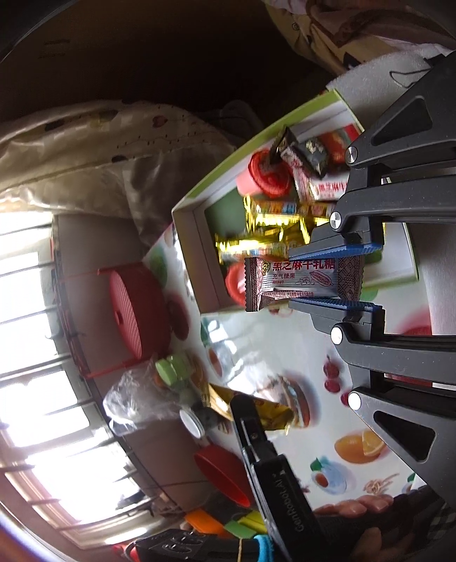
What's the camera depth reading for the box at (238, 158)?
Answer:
18.4 centimeters
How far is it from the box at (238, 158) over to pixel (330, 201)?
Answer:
9.7 centimeters
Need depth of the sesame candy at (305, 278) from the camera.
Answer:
10.8 centimeters
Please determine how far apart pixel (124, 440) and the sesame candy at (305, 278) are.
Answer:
68.3 centimeters
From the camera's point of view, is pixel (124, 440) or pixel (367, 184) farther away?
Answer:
pixel (124, 440)
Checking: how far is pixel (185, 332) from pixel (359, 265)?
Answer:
34.8 centimeters
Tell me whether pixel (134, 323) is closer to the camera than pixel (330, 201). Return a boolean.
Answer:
false
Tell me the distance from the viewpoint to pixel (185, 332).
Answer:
38.8 centimeters
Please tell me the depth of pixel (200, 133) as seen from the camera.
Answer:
45.1 centimeters
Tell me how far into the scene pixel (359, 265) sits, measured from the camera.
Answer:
9.8 centimeters
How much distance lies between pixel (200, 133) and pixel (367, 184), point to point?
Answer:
53.6 centimeters
